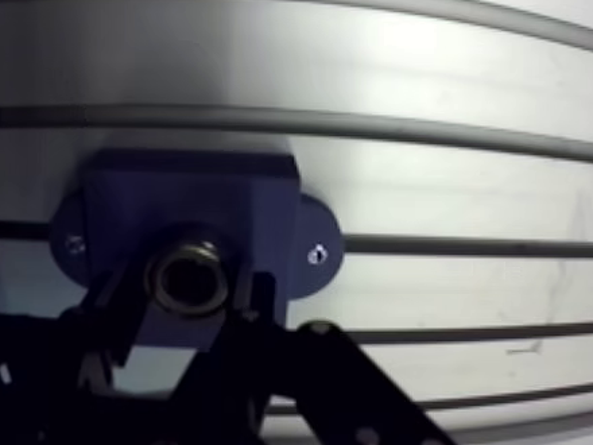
Is the point at 136,206 further back in the scene than the point at 493,289?
No
Is the point at 368,188 further back in the scene than the point at 229,12?
Yes
What's the depth to the point at 382,216 (centimeters)? A rough figure will do. Digits only.
21
How far off is the point at 321,97 from whoever took this picture (centimeters)? A rough figure will do. Digits only.
18
How far apart, point to point, are the point at 382,216 and the point at 136,206 (centimeters)? A rough figure will do. Digits only.
10
